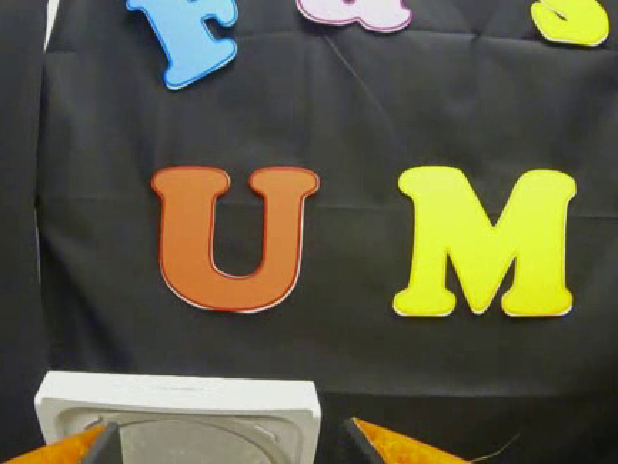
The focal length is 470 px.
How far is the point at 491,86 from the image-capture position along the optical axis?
74.5 centimetres

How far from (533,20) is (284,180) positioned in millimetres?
604

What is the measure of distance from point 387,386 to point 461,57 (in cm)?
67.9

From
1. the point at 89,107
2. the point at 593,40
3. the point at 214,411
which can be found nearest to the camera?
the point at 214,411

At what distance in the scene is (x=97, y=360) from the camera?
0.84 metres

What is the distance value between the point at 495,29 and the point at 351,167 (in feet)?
1.38

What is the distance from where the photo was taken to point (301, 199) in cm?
80.5

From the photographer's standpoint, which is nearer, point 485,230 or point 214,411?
point 214,411

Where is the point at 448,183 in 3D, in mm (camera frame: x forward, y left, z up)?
(768, -246, 95)

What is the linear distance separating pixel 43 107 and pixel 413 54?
75.9 centimetres

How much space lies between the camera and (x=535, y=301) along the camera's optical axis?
72.9 cm

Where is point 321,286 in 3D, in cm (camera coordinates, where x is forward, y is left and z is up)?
(79.7, -2.4, -10.8)

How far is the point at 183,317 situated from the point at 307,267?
260mm

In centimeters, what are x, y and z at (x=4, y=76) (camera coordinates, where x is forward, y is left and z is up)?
(71.1, 59.4, 36.0)

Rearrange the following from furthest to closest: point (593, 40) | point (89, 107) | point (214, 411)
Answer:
point (89, 107), point (593, 40), point (214, 411)

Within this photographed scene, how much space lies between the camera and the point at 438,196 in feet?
2.53

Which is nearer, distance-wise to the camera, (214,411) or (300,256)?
(214,411)

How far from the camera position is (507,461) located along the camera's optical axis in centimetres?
71.2

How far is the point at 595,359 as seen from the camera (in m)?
0.69

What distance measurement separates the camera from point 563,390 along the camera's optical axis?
699mm

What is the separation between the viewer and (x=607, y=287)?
69.1cm

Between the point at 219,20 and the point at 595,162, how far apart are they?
30.78 inches
